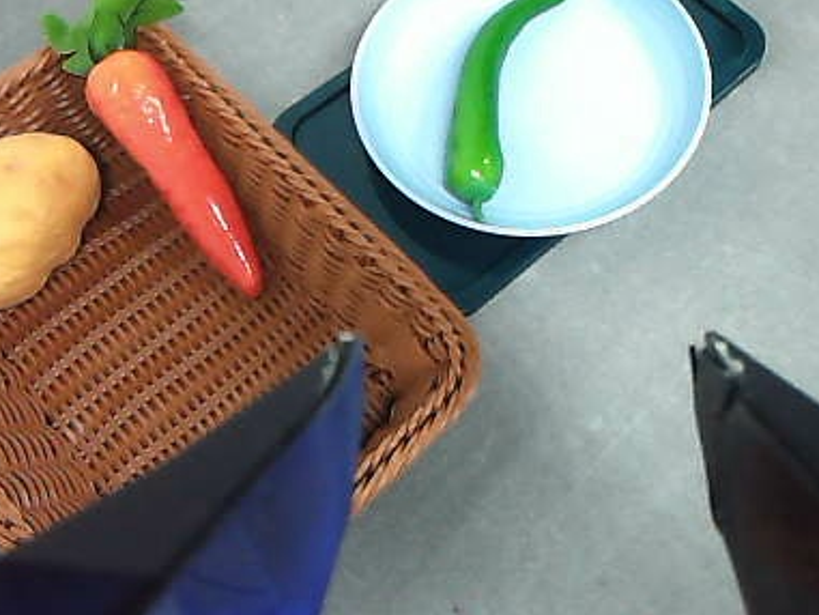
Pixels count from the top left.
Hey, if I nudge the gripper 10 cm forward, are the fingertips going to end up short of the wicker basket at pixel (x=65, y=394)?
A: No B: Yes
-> B
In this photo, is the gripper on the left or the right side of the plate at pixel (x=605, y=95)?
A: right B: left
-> B
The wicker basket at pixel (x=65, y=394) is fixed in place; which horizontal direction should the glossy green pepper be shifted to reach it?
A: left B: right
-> A
